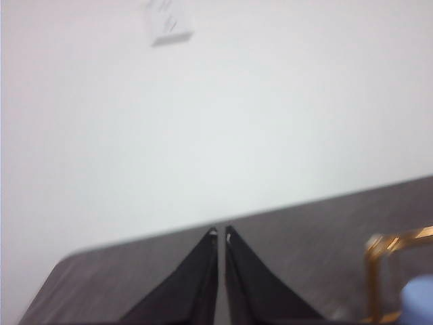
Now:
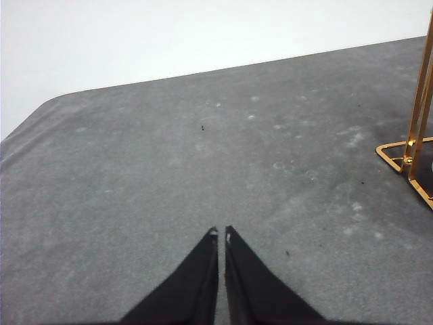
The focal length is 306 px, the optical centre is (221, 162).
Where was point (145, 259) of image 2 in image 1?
out of view
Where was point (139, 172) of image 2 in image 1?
out of view
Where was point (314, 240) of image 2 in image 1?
out of view
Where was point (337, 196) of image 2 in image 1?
out of view
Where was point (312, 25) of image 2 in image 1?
[281, 188]
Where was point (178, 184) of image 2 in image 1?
out of view
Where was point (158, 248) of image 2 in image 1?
out of view
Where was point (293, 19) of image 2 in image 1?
[266, 185]
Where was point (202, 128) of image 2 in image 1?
hidden
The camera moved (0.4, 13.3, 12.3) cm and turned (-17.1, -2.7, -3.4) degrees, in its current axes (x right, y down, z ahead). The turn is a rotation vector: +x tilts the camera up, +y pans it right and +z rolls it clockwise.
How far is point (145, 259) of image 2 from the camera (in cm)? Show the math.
Match in image 1: out of view, so can't triangulate
Depth by eye ≈ 27.1 cm
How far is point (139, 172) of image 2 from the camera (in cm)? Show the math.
Match in image 1: out of view, so can't triangulate
Depth by eye ≈ 38.6 cm
